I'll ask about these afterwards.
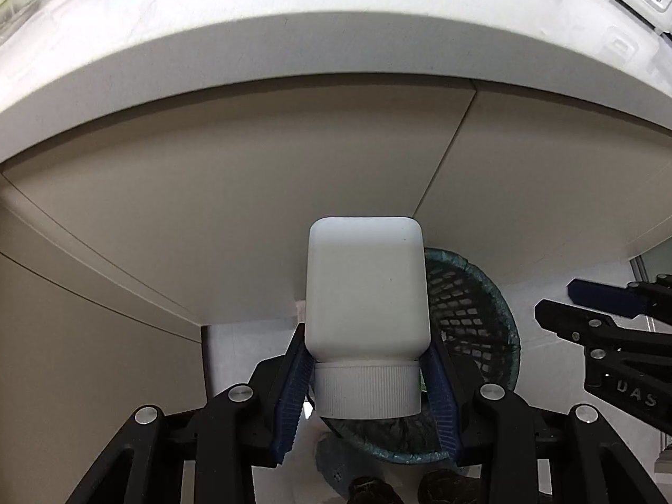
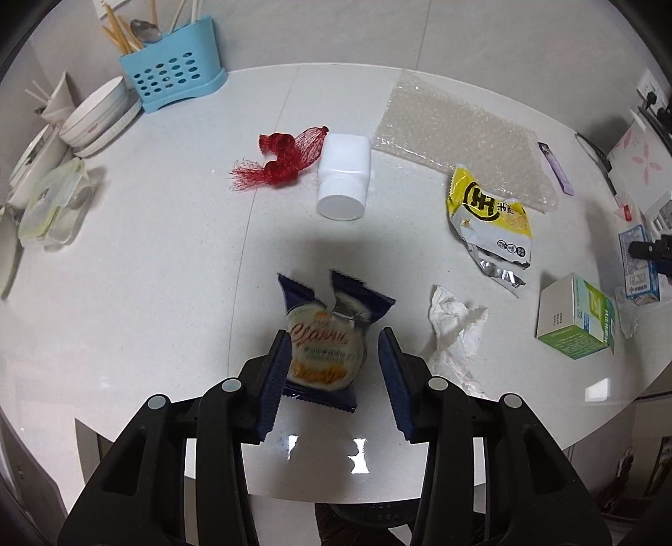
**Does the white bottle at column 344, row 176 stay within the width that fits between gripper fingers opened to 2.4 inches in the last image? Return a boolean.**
true

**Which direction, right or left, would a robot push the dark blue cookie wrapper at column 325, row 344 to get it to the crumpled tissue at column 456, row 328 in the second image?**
right

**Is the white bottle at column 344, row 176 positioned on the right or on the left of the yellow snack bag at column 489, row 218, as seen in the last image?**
left

